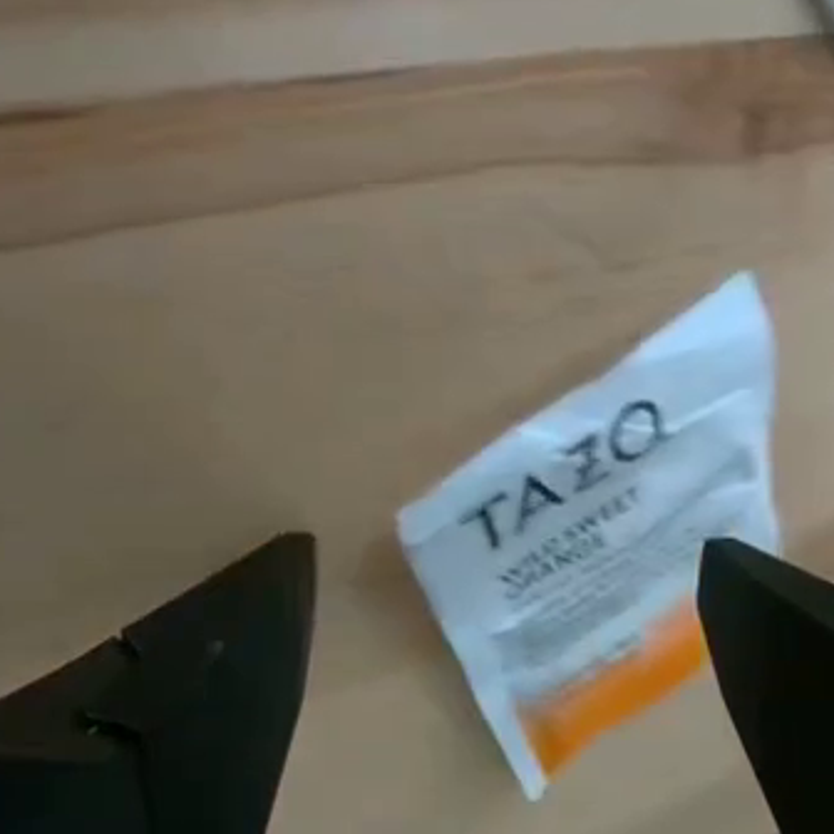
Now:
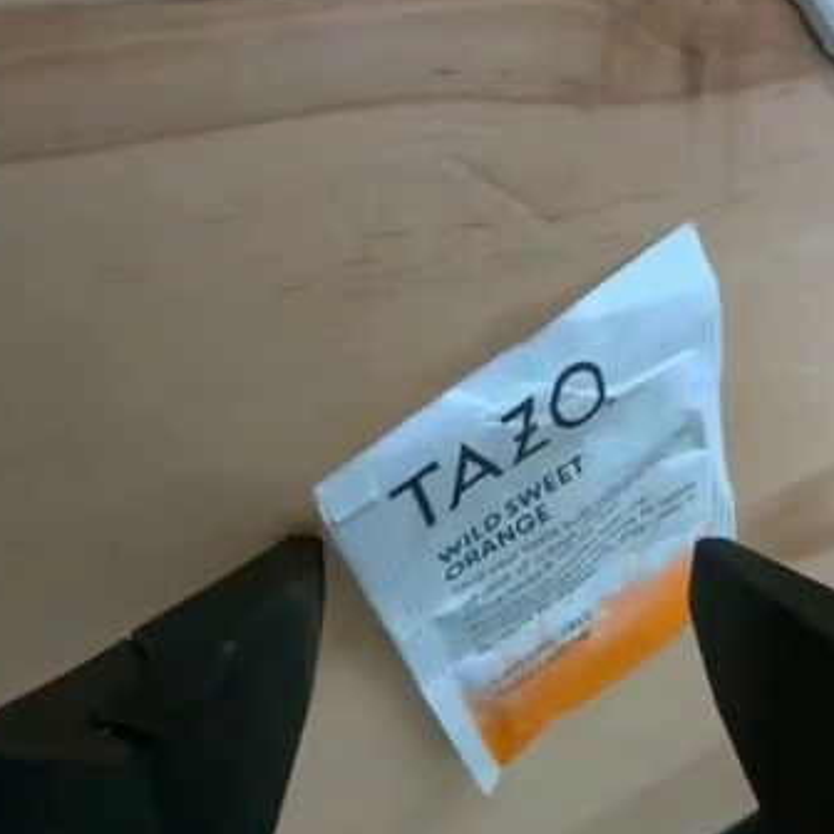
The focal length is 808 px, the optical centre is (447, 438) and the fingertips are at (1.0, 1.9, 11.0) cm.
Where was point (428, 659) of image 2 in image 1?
[484, 673]
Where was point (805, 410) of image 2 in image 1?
out of view
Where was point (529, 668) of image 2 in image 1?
[578, 685]
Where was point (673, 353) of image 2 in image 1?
[727, 392]
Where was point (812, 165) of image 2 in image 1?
out of view
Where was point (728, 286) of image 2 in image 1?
[782, 329]
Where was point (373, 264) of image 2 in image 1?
[458, 311]
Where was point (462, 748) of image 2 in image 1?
[512, 756]
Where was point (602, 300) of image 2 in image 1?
[663, 343]
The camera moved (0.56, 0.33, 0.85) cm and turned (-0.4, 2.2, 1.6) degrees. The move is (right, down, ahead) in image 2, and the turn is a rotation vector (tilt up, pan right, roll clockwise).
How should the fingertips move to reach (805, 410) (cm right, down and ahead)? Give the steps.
Match in image 1: out of view, so can't triangulate
Depth by eye ≈ 15.3 cm
Right of the camera = (x - centre x) * depth / focal length = (805 - 447) * 15.3 / 808 = 6.8 cm
Down from the camera = (y - centre y) * depth / focal length = (410 - 438) * 15.3 / 808 = -0.5 cm
From the fingertips = (right, down, depth) - fingertips = (6.8, -0.5, 15.3) - (1.0, 1.9, 11.0) = (5.8, -2.4, 4.3) cm
Is that point where the fingertips would close? no
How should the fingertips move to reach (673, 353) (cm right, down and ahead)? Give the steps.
Match in image 1: (727, 392)
Lens distortion: small
Corrected for the turn = (727, 392) rotated by (0.4, -2.2, -1.6) degrees = (691, 380)
Parallax in y = 380 - 353 = 27 px
Pixels from centre = 380 - 438 = -58 px
Depth = (focal length * move down - pixels from centre * move ahead) / parallax = (808 * 0.33 - (-58) * 0.85) / 27 = (266.64 - (-49.3)) / 27 = 315.94 / 27 = 11.7 cm
Right of the camera = (x - centre x) * depth / focal length = (673 - 447) * 11.7 / 808 = 3.3 cm
Down from the camera = (y - centre y) * depth / focal length = (353 - 438) * 11.7 / 808 = -1.2 cm
From the fingertips = (right, down, depth) - fingertips = (3.3, -1.2, 11.7) - (1.0, 1.9, 11.0) = (2.3, -3.1, 0.7) cm
Is that point where the fingertips would close? no
